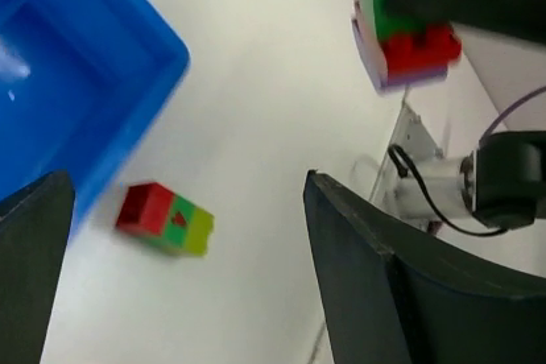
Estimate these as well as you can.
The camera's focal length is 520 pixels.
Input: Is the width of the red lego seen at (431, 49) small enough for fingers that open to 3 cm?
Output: Yes
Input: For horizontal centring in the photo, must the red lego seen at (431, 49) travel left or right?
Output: Left
